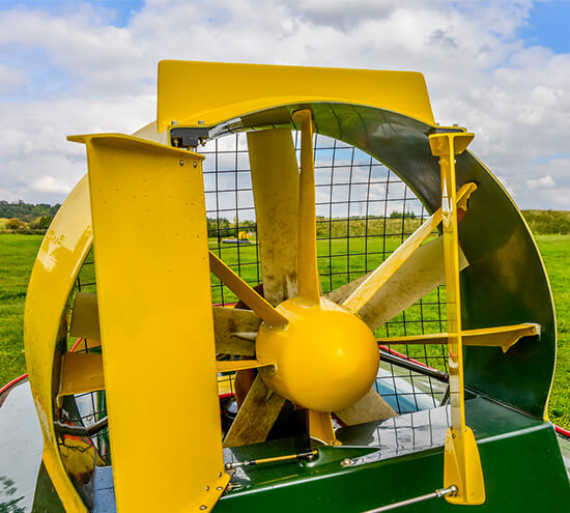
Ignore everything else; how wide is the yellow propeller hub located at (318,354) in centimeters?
Looks like 21.1 cm.

